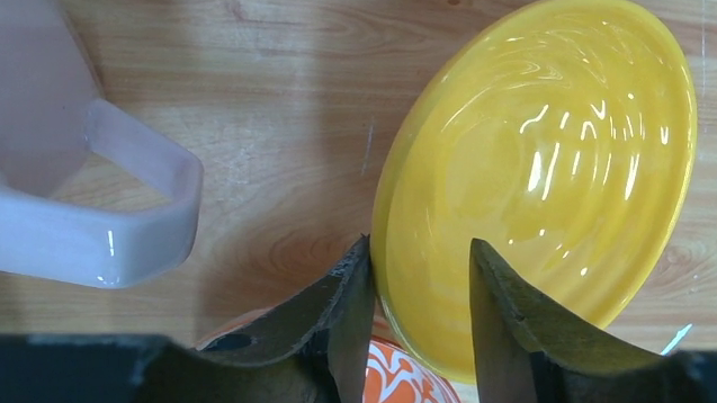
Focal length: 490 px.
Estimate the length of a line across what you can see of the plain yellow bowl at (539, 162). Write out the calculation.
Actual size ~ 12.5 cm
Opposite edges: (418, 358), (648, 13)
Size in the image = sqrt((648 - 418)**2 + (358 - 13)**2) = 415 px
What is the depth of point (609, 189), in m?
0.179
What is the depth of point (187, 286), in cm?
19.6
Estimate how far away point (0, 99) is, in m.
0.097
